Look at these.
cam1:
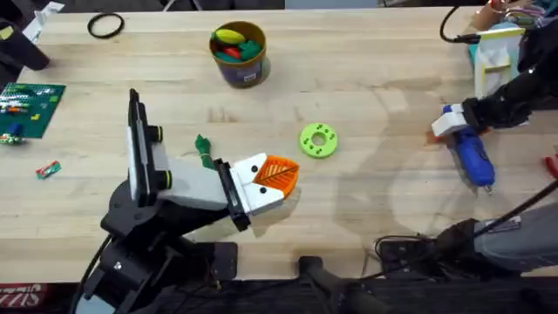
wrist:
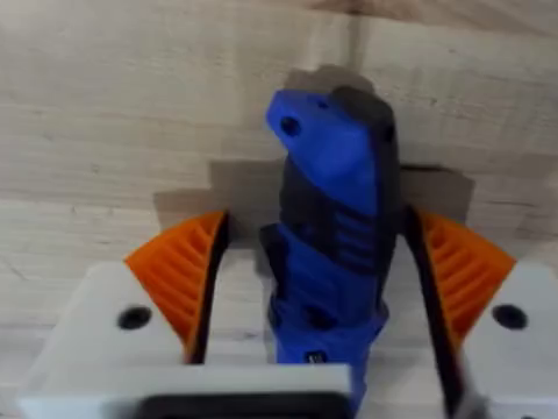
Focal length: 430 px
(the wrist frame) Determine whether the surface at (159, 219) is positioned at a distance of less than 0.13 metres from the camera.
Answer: No.
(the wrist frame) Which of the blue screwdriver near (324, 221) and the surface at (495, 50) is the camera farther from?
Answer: blue screwdriver near (324, 221)
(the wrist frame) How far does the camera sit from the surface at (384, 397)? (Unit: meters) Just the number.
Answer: 0.28
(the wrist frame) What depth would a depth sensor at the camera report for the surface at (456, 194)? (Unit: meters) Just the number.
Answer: 0.17
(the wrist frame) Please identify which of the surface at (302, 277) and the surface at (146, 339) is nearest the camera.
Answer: surface at (146, 339)
